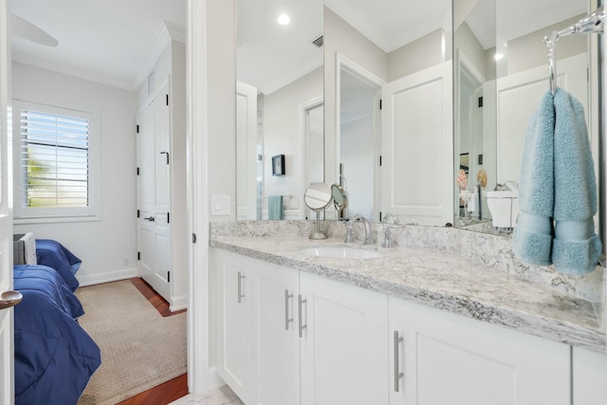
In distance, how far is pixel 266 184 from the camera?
1.80 metres

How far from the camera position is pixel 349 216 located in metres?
1.61

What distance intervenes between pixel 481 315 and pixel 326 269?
1.43 ft

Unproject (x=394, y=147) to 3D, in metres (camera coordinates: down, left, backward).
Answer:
(-0.27, -0.45, -1.38)

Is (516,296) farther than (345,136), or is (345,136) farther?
(345,136)

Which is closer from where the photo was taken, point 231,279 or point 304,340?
point 304,340

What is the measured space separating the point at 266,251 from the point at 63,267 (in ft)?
9.22

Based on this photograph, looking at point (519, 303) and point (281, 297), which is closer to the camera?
point (519, 303)

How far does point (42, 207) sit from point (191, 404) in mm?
3354

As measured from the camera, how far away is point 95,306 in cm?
283

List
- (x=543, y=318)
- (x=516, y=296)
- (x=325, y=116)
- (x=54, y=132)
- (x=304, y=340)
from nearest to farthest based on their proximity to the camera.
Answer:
(x=543, y=318) → (x=516, y=296) → (x=304, y=340) → (x=325, y=116) → (x=54, y=132)

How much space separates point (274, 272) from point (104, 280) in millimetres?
3678

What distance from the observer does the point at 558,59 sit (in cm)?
66

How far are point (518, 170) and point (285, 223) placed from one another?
1.24 metres

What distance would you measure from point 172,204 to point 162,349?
4.27 feet

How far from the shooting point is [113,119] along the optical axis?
380cm

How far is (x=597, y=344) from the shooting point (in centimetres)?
44

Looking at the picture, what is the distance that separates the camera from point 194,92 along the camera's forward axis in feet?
4.95

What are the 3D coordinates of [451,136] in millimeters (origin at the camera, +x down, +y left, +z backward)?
(-288, -643, -1201)

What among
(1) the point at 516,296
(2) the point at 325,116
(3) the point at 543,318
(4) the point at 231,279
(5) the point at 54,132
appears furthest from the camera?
(5) the point at 54,132

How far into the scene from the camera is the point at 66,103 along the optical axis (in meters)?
3.50

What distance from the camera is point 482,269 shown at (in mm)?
841

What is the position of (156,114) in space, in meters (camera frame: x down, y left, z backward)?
(-1.03, 1.71, -3.23)
